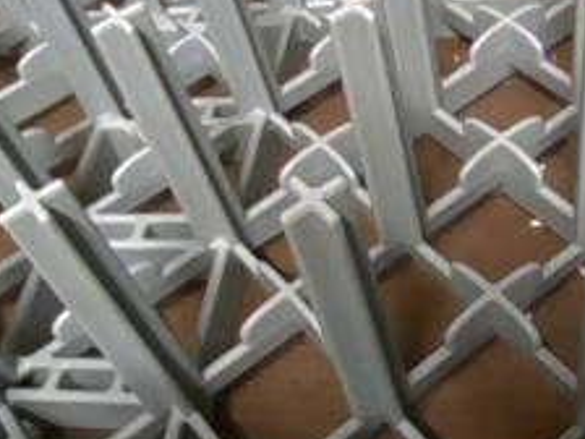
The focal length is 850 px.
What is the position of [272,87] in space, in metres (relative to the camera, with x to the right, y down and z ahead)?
(-0.005, -0.042, 0.276)

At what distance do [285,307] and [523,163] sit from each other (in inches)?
3.00

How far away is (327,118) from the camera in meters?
0.283

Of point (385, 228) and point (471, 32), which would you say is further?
point (471, 32)

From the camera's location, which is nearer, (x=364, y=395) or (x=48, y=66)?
(x=364, y=395)

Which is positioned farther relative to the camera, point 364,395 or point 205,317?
point 205,317

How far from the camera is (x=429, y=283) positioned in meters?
0.234

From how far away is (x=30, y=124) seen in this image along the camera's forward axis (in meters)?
0.320

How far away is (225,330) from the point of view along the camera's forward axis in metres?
0.234

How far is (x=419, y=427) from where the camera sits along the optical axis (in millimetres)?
206

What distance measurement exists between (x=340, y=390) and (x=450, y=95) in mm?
105

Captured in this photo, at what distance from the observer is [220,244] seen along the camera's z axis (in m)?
0.244

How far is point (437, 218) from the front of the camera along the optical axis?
238 millimetres

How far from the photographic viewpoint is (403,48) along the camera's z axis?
24.6 centimetres

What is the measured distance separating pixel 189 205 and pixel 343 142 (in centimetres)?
5.0

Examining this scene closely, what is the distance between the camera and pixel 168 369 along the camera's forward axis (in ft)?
0.669

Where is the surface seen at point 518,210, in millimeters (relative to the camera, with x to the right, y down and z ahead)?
(66, -3, 242)

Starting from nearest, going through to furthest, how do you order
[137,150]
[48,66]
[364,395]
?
[364,395]
[137,150]
[48,66]

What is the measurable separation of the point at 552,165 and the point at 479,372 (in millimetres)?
71

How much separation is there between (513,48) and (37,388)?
17.3 centimetres

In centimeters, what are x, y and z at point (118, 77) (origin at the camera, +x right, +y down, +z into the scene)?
(-3.8, -3.2, 20.1)

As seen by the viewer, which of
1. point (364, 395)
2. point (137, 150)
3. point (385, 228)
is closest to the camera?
point (364, 395)

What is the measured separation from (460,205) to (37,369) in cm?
12.3
